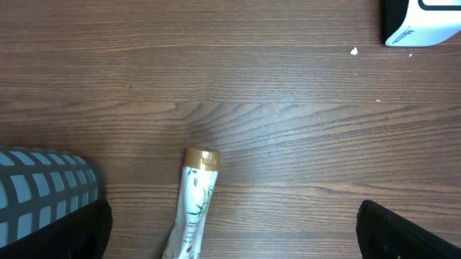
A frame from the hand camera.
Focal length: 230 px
Give me the signed offset of the white tube from the camera along each of the axes x right, y down, z forward, in meters.
(-0.042, 0.060, 0.299)

